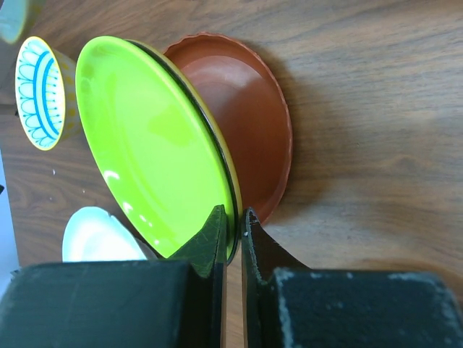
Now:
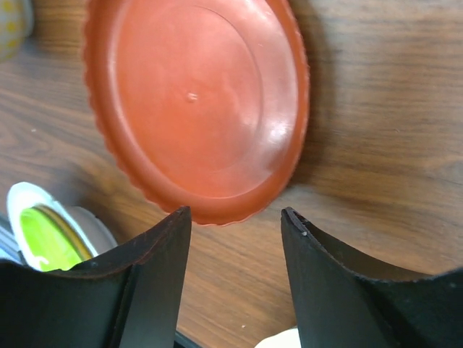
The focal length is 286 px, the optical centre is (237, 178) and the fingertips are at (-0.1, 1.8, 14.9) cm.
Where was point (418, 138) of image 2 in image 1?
[374, 147]
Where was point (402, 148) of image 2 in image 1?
[365, 155]
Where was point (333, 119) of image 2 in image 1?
[313, 143]
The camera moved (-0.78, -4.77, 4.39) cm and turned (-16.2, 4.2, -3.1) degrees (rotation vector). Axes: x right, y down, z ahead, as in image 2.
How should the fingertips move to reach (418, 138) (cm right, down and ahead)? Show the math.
Same point in image 1: (374, 147)
Lens distortion: small
With the camera's turn undone = (374, 147) rotated by (16.2, -4.2, 3.1) degrees = (361, 70)
Shift in y = 70 - 138 = -68 px
Pixels from centre = 70 - 178 = -108 px
Depth = (focal length × move down - pixels from centre × move ahead) / shift = (286 × (-4.77) - (-108) × 4.39) / (-68) = (-1364.22 - (-474.12)) / (-68) = -890.1 / (-68) = 13.1 cm
Right of the camera ≈ 8.5 cm
Down from the camera ≈ -1.8 cm
Offset = (right, down, depth) - fingertips = (8.5, -1.8, 13.1) - (-0.1, 1.8, 14.9) = (8.6, -3.6, -1.8) cm
Between the fingers? no
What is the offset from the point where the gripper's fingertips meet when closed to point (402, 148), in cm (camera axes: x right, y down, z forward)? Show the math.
Same point in image 1: (365, 155)
Lens distortion: small
With the camera's turn undone = (365, 155) rotated by (16.2, -4.2, 3.1) degrees = (351, 78)
Shift in y = 78 - 148 = -70 px
Pixels from centre = 78 - 178 = -100 px
Depth = (focal length × move down - pixels from centre × move ahead) / shift = (286 × (-4.77) - (-100) × 4.39) / (-70) = (-1364.22 - (-439)) / (-70) = -925.22 / (-70) = 13.2 cm
Right of the camera = (x - centre x) × depth / focal length = (402 - 237) × 13.2 / 286 = 7.6 cm
Down from the camera = (y - centre y) × depth / focal length = (148 - 178) × 13.2 / 286 = -1.4 cm
Offset = (right, down, depth) - fingertips = (7.6, -1.4, 13.2) - (-0.1, 1.8, 14.9) = (7.7, -3.2, -1.7) cm
Between the fingers? no
